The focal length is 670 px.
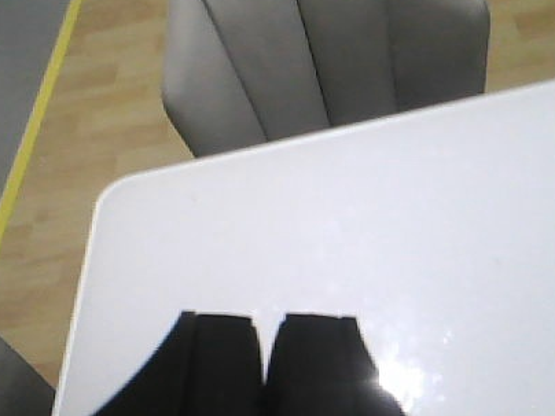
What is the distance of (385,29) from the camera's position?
3.376 ft

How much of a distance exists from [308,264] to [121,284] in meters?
0.224

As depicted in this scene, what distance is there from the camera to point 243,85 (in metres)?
1.068

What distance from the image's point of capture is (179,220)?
827 mm

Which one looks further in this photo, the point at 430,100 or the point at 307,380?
the point at 430,100

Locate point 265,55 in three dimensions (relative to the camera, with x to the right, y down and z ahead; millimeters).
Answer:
(-18, -239, 1059)

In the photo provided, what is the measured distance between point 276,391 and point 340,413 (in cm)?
1.1

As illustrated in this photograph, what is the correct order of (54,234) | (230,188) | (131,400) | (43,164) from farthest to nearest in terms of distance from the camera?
1. (43,164)
2. (54,234)
3. (230,188)
4. (131,400)

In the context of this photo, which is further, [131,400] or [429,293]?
[429,293]

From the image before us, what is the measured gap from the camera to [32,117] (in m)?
2.370

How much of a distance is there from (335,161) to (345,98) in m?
0.328

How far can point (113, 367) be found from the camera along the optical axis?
71.1cm

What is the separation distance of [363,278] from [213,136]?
42.7 cm

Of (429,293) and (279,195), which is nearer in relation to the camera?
(429,293)

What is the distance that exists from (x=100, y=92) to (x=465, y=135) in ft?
6.081

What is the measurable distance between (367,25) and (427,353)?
1.910 feet

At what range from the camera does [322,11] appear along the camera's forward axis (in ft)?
3.422

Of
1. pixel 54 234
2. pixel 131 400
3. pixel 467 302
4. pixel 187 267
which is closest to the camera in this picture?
pixel 131 400

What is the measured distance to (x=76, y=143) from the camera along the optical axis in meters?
2.249

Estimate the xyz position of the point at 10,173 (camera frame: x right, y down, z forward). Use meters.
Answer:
(-0.868, -0.111, 2.188)

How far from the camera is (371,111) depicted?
1.119 m

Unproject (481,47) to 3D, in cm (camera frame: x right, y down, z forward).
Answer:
(28.8, -22.7, 96.3)

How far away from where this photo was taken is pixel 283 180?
0.821 metres
